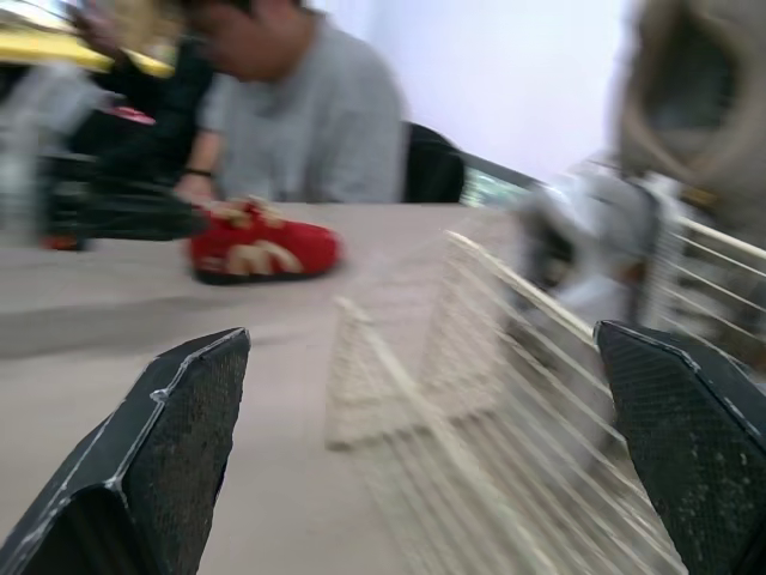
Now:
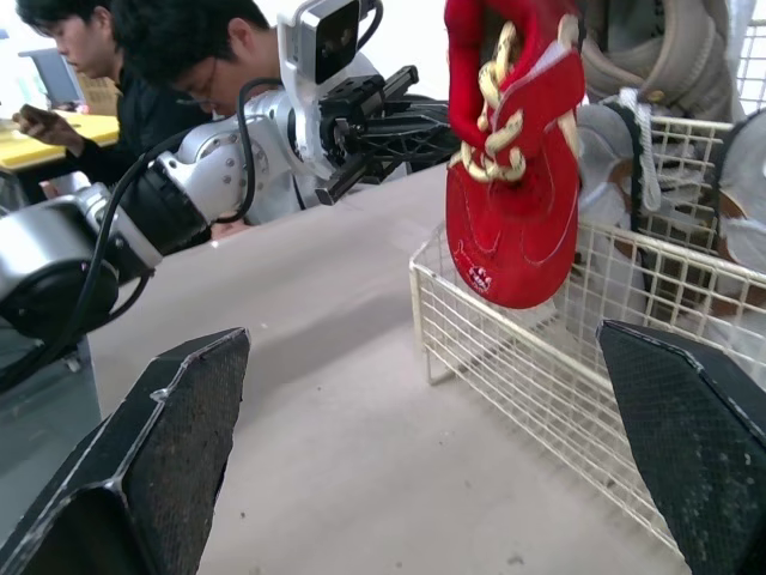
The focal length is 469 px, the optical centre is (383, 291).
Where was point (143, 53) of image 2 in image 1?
out of view
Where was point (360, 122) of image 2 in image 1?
moved
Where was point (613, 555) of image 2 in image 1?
out of view
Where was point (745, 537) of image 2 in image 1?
on the gripper
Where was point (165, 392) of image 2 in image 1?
on the gripper
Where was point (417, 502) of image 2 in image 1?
out of view
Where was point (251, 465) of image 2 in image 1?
hidden
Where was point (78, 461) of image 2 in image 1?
on the gripper
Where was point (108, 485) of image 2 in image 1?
on the gripper
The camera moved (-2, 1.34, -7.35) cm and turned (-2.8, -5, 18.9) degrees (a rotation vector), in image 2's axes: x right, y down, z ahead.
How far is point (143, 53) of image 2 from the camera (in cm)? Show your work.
Match in image 1: out of view, so can't triangulate
Estimated depth ≈ 75.7 cm
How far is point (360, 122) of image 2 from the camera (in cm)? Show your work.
Match in image 1: it moved, so can't triangulate
Estimated depth ≈ 29.0 cm
